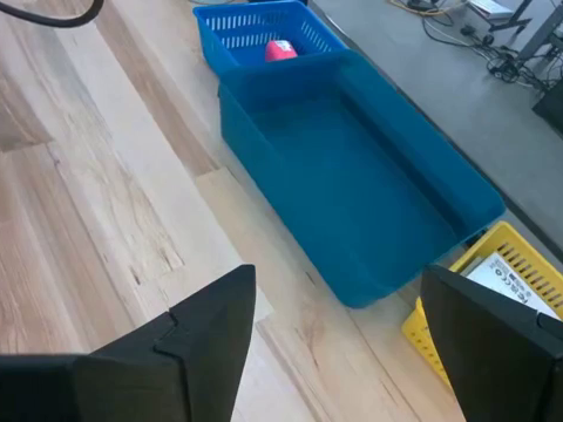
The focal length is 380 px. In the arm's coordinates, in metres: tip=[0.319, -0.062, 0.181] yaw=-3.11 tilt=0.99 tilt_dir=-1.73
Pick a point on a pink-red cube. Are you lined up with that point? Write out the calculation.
Pink-red cube: pixel (280, 49)
Spot straight below the gripper: (236, 393)
Error right in the image ≈ 0.009 m
Error up in the image ≈ 0.371 m
Image right, in the arm's axes = (cos(yaw), sin(yaw)) = (cos(-3.11), sin(-3.11)) = (-1.000, -0.032)
Image up, in the arm's axes = (-sin(yaw), cos(yaw)) = (0.032, -1.000)
Move = error right × image right + error up × image up = 0.009 × (-1.000, -0.032) + 0.371 × (0.032, -1.000) = (0.003, -0.371) m
Target = tip + move = (0.319, -0.062) + (0.003, -0.371) = (0.322, -0.433) m
Length of the move = √(0.003² + (-0.371)²) = 0.371 m
Lined up (within 0.02 m)? 0.371 ≥ 0.02, so no
